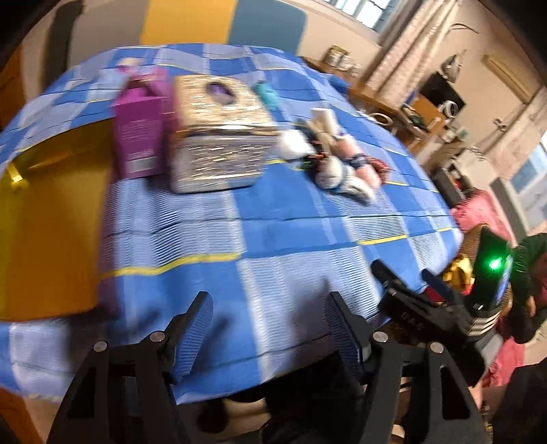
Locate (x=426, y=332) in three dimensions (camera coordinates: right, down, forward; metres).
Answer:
(0.122, 0.072, 0.116)

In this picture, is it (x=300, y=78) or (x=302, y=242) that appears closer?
(x=302, y=242)

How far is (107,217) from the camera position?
0.200 metres

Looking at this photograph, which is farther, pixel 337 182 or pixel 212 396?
pixel 337 182

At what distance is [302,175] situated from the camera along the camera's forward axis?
0.340 meters

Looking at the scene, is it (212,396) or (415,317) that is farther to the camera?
(212,396)

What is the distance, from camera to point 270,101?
38.7 cm

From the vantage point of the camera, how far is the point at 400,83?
1.077 metres

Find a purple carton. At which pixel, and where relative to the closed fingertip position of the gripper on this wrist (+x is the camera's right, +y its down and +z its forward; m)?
[140, 137], offset (-0.147, -0.152, 0.059)

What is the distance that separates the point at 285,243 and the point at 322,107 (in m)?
0.499

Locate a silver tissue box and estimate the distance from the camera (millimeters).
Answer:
(219, 147), 202 millimeters

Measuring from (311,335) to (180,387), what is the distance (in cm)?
15.2

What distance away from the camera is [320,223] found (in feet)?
0.972

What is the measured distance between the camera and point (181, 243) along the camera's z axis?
0.214m

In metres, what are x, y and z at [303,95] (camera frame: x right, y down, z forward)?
(0.108, -0.440, 0.528)

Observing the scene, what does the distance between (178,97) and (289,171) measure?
20.8cm

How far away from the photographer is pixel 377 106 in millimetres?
930

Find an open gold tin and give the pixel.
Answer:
[44,225]

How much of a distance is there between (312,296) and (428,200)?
1.836 ft

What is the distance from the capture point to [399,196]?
43.7cm
